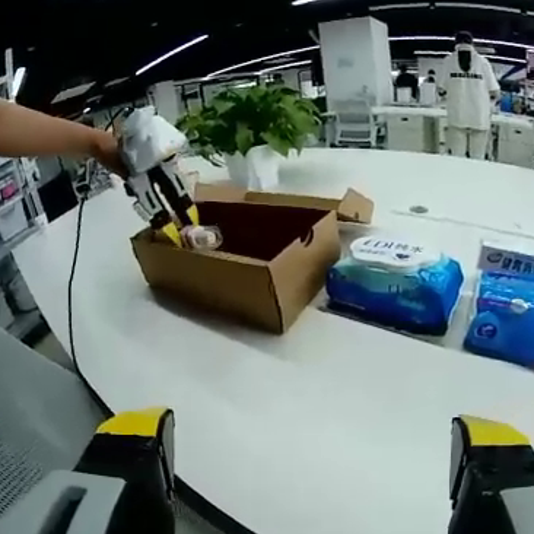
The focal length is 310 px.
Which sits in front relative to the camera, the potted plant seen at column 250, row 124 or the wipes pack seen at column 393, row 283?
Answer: the wipes pack
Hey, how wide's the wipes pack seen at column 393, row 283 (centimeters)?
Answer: 10.0 cm
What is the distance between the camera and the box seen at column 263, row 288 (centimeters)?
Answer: 31.8 cm
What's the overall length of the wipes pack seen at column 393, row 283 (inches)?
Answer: 5.8 in
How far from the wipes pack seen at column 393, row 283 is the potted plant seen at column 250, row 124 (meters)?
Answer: 0.590 m
